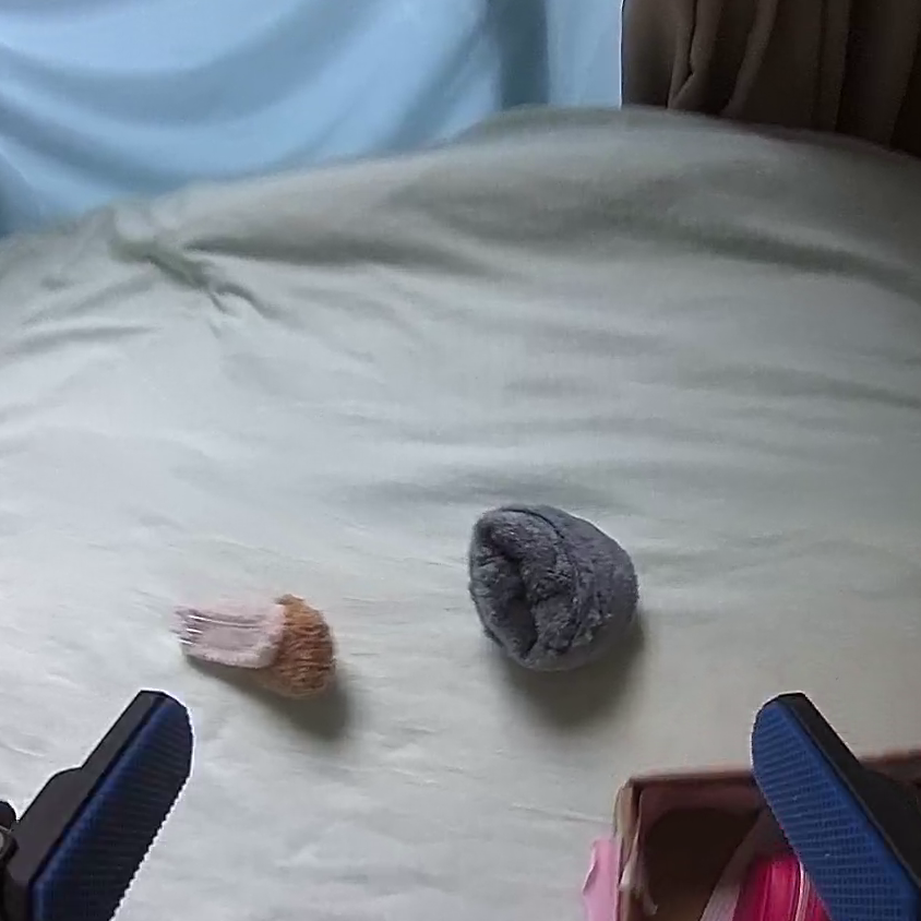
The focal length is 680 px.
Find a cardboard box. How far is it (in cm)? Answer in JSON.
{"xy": [661, 894], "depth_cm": 28.0}
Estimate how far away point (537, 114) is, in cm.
54.4
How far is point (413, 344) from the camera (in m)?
0.465
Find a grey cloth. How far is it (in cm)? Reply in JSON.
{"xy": [552, 584], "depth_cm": 31.3}
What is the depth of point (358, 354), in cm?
46.9
